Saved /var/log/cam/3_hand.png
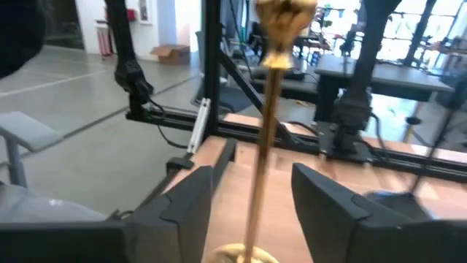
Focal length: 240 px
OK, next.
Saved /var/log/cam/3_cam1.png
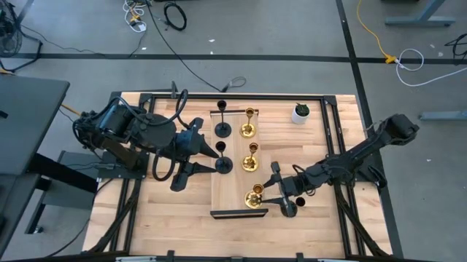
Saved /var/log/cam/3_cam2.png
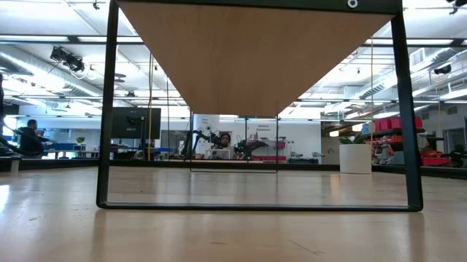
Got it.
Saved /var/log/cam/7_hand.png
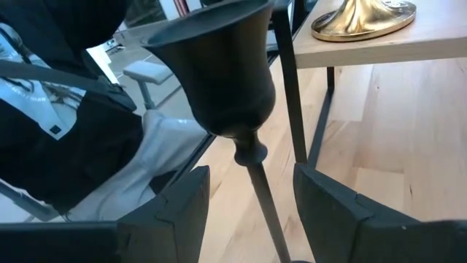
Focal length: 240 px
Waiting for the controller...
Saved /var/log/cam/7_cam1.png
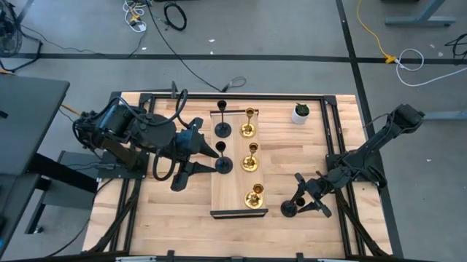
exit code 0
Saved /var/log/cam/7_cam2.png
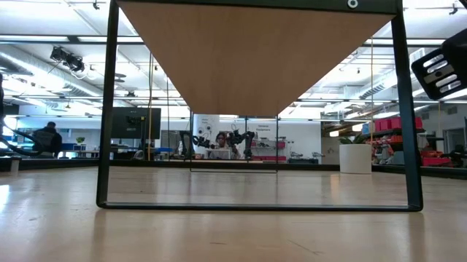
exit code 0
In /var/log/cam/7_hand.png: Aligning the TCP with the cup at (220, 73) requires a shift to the left.
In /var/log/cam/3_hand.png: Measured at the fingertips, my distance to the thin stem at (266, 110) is 2.9 centimetres.
